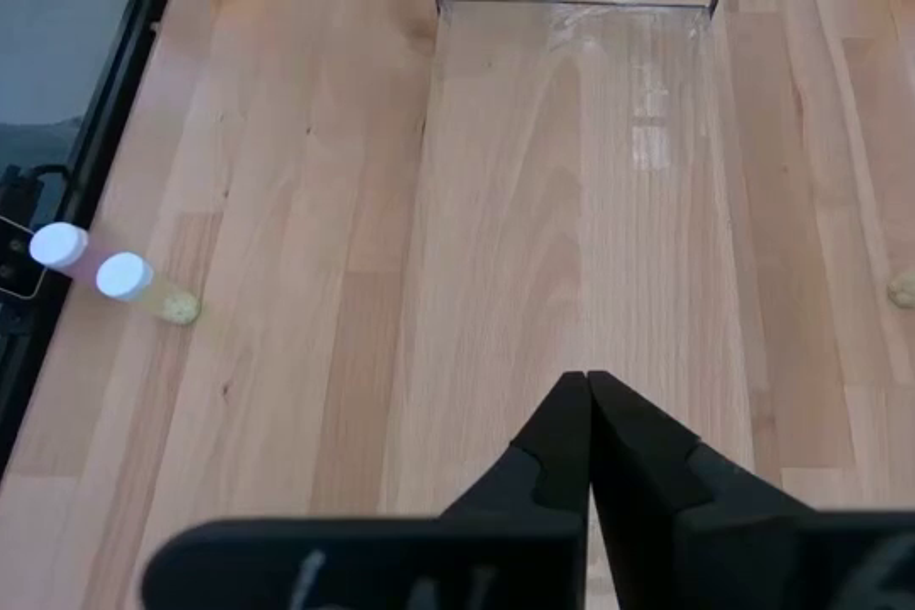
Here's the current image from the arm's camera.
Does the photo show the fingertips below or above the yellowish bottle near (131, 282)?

below

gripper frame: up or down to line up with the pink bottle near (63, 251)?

down

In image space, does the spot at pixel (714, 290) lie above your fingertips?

yes

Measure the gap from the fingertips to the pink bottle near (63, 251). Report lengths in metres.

0.355 m

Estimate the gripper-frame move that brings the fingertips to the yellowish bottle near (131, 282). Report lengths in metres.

left by 0.240 m / down by 0.041 m / forward by 0.200 m

